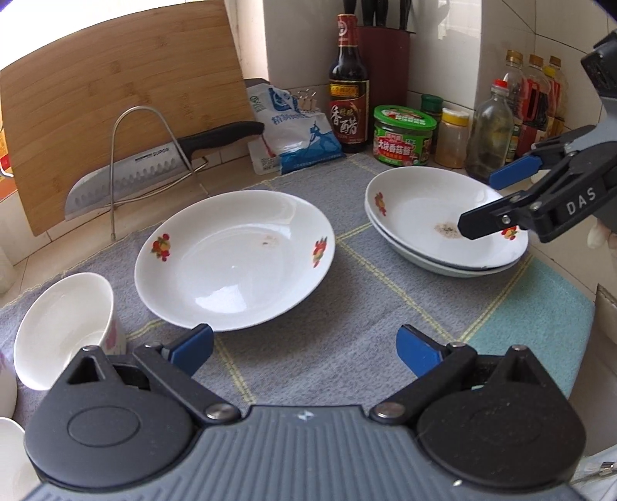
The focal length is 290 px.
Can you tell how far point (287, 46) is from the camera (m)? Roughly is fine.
0.40 m
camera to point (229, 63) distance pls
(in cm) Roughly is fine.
33 cm
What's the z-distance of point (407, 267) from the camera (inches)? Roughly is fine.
10 in
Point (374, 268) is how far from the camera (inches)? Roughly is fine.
10 in
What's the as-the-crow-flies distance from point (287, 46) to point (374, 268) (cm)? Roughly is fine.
41 cm
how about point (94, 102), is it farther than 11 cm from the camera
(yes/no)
yes
